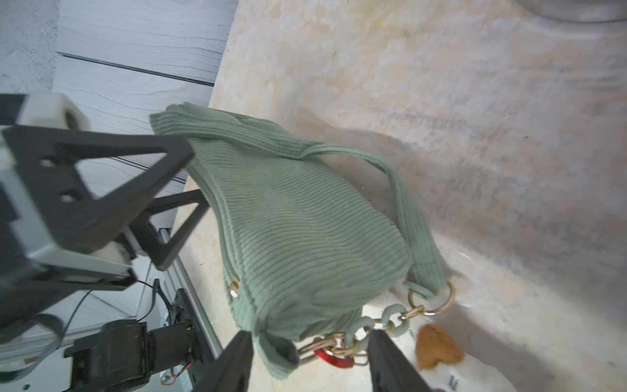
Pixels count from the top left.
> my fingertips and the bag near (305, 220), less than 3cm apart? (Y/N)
N
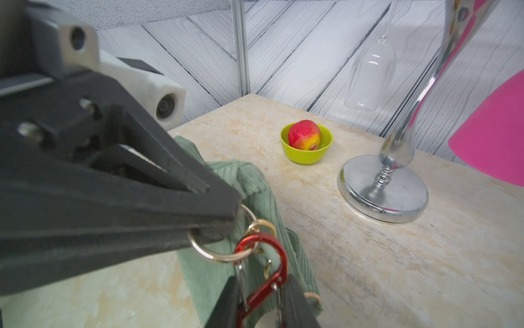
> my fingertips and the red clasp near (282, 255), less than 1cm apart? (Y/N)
N
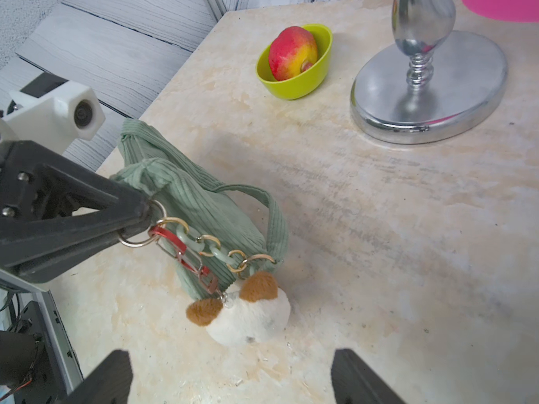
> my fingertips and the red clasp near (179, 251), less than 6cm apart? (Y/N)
N
